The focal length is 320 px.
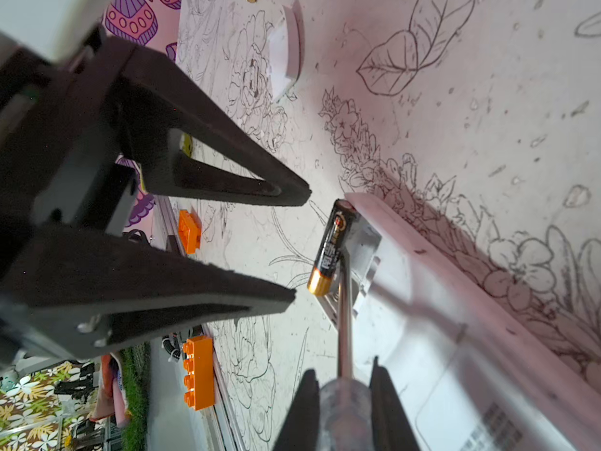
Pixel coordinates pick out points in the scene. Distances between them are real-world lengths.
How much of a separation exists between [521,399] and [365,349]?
0.060 metres

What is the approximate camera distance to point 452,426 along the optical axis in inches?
3.93

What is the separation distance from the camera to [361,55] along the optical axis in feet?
0.508

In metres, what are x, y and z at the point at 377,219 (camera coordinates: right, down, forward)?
(0.031, -0.002, 0.125)

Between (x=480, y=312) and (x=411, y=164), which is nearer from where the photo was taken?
(x=480, y=312)

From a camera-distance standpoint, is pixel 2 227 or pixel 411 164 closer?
pixel 2 227

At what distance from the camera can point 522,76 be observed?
0.292ft

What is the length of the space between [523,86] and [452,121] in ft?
0.085

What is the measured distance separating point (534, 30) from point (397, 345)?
0.347ft

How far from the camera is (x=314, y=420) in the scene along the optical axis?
0.076 meters

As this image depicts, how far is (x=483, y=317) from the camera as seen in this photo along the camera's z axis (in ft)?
0.296

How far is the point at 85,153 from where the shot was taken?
11.0 centimetres

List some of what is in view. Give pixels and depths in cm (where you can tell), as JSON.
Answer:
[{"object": "batteries", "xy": [332, 248], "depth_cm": 14.3}, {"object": "clear-handled screwdriver", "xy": [342, 420]}, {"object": "white battery cover", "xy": [286, 51], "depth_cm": 20.9}]

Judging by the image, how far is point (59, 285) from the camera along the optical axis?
0.292 feet

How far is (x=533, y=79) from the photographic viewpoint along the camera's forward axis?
0.086 metres

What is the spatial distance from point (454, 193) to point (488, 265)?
0.026m

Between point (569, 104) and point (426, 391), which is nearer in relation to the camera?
point (569, 104)

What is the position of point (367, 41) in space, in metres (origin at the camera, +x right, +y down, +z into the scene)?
(0.033, -0.085, 0.151)
